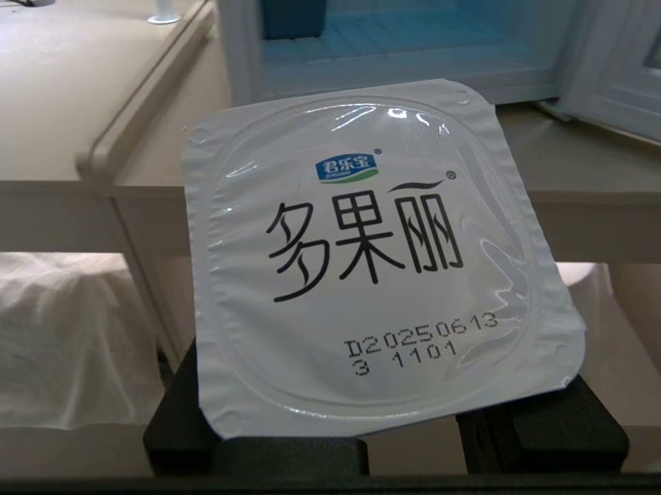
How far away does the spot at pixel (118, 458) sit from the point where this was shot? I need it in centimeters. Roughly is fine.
I'd say 89 cm.
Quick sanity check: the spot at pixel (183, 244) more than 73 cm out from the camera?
nope
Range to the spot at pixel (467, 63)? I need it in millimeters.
It's roughly 492 mm from the lens.
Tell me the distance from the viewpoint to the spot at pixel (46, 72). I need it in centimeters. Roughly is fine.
Approximately 60 cm.
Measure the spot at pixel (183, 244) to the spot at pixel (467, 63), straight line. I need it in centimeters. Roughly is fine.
The distance is about 36 cm.
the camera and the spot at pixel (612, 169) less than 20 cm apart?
nope
